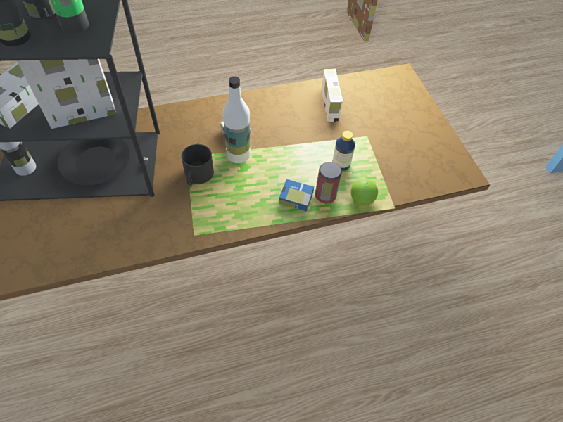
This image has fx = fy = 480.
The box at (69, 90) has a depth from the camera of one hundred fifteen centimetres.
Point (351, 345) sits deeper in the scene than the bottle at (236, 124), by sixty-seven centimetres.
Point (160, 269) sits two hundred twenty centimetres from the camera.
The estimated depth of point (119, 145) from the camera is one hundred fifty centimetres.
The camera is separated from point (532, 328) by two hundred eleven centimetres.
